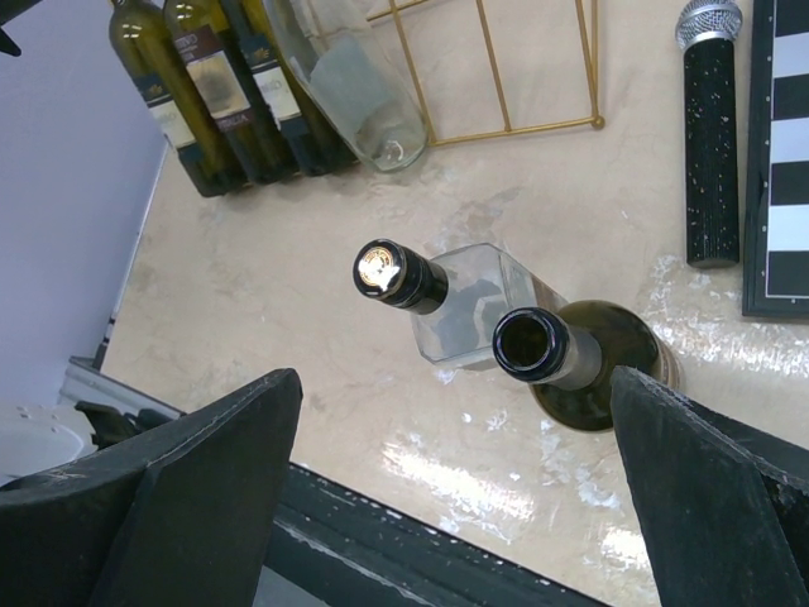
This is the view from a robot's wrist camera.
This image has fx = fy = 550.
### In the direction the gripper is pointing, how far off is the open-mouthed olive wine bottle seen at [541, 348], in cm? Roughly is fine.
5

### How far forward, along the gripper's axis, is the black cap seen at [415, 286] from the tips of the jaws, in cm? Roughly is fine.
11

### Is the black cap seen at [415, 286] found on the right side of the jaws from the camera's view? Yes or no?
no

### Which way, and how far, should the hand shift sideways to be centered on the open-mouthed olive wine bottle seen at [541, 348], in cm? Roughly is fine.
3 to the right

